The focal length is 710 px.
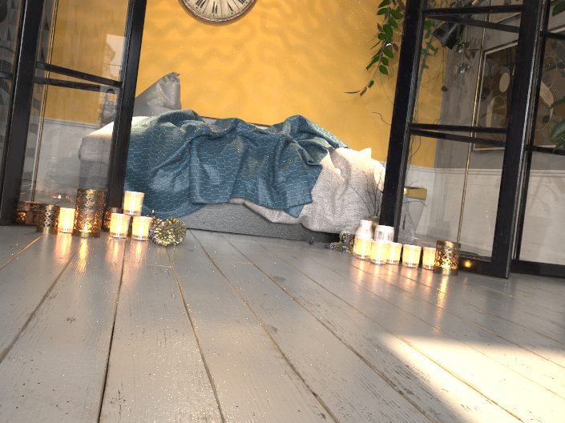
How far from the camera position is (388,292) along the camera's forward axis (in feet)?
7.72

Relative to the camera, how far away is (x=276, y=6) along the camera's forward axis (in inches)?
236

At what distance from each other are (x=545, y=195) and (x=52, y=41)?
98.5 inches

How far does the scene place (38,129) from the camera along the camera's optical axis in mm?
2807

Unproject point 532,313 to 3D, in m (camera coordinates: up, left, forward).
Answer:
(-0.32, -0.78, 2.29)

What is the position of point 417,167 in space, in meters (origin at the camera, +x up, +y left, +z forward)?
(0.21, -0.65, 3.42)

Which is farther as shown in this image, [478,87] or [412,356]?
[478,87]

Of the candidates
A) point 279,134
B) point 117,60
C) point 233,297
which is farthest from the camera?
point 279,134

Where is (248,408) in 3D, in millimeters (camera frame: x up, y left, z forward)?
(-270, 48, 988)

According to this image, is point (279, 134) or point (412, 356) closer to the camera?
point (412, 356)

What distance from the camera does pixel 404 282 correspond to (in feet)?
8.77

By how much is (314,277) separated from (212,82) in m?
3.77

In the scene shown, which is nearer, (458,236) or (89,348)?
(89,348)

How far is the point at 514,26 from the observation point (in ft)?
10.5

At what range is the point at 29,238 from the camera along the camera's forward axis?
2.53 metres

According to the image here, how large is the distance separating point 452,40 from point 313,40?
9.38 ft

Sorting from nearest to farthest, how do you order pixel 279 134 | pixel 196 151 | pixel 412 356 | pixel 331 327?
pixel 412 356 < pixel 331 327 < pixel 196 151 < pixel 279 134

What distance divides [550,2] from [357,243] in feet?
5.24

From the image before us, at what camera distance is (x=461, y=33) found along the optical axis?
3323mm

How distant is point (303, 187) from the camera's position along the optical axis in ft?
12.3

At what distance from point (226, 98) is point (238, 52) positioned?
0.41 meters

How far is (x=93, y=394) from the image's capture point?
0.97m

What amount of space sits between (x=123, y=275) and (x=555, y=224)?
2.51 meters
